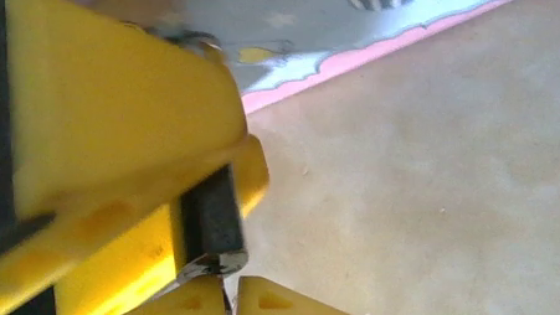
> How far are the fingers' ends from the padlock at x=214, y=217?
around 0.023 m
